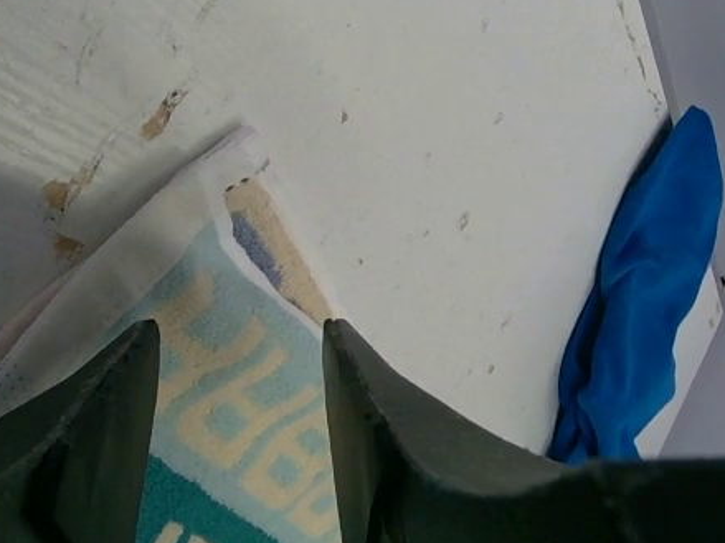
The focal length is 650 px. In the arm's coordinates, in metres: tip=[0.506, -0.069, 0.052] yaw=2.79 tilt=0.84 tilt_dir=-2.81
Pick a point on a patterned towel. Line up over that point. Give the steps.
Patterned towel: at (240, 535)
Where the gripper would land: (154, 275)
Gap right in the image ≈ 0.029 m
Gap up in the image ≈ -0.113 m
Image right, in the arm's axes = (cos(yaw), sin(yaw)) = (cos(2.79), sin(2.79)) = (-0.939, 0.344)
Image up, in the arm's axes = (-sin(yaw), cos(yaw)) = (-0.344, -0.939)
Move = gap right · image right + gap up · image up = 0.029 · (-0.939, 0.344) + (-0.113) · (-0.344, -0.939) = (0.012, 0.116) m
Target = tip + move = (0.506, -0.069) + (0.012, 0.116) = (0.518, 0.047) m
Length of the move = √(0.012² + 0.116²) = 0.117 m
Lined up already (within 0.02 m)? 0.117 ≥ 0.02, so no
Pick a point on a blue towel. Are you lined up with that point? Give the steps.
Blue towel: at (618, 365)
Where the gripper would land: (154, 275)
Gap right in the image ≈ 0.309 m
Gap up in the image ≈ -0.146 m
Image right, in the arm's axes = (cos(yaw), sin(yaw)) = (cos(2.79), sin(2.79)) = (-0.939, 0.344)
Image up, in the arm's axes = (-sin(yaw), cos(yaw)) = (-0.344, -0.939)
Move = gap right · image right + gap up · image up = 0.309 · (-0.939, 0.344) + (-0.146) · (-0.344, -0.939) = (-0.240, 0.243) m
Target = tip + move = (0.506, -0.069) + (-0.240, 0.243) = (0.266, 0.174) m
Length of the move = √((-0.240)² + 0.243²) = 0.342 m
Lined up (within 0.02 m)? 0.342 ≥ 0.02, so no
